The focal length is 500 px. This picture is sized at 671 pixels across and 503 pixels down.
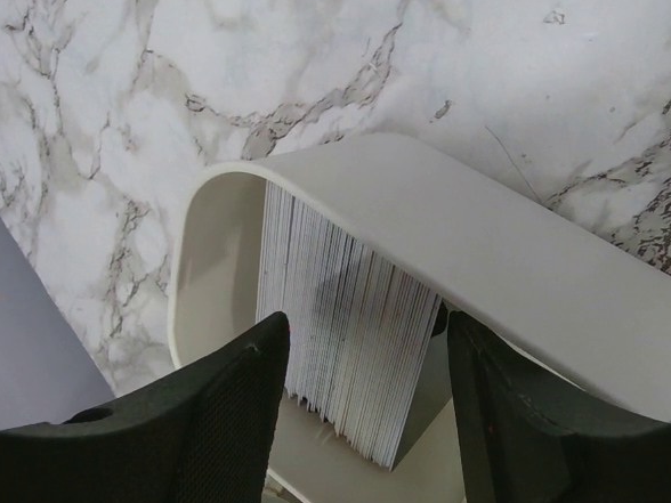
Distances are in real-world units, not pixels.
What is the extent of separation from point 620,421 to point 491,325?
0.04 meters

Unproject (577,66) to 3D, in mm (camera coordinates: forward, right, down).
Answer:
(143, 74, -56)

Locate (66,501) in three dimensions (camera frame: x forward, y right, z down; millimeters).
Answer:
(53, -27, 26)

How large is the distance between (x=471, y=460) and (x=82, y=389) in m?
0.41

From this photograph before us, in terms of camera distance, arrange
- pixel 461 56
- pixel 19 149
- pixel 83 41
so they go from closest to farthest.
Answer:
pixel 461 56 < pixel 83 41 < pixel 19 149

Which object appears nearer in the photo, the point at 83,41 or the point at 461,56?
the point at 461,56

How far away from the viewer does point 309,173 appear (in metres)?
0.13

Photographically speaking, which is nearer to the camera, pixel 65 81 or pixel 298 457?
pixel 298 457

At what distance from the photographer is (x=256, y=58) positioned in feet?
0.71

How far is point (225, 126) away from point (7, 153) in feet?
0.73

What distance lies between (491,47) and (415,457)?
0.14m

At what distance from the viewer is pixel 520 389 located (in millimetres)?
82

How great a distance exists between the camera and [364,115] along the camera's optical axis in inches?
7.59

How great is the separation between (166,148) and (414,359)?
0.19m

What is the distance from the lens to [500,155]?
16.6cm

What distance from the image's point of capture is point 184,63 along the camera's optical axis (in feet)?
0.79

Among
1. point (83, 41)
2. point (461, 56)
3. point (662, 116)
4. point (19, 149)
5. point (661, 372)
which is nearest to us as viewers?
point (661, 372)

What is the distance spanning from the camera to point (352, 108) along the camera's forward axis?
196 mm

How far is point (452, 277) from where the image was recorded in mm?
108

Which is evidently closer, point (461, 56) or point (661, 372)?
point (661, 372)

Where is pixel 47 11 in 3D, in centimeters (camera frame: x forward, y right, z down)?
(29.1, -15.6, -13.1)

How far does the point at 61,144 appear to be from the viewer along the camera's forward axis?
329 millimetres

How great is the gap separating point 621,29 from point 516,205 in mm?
58
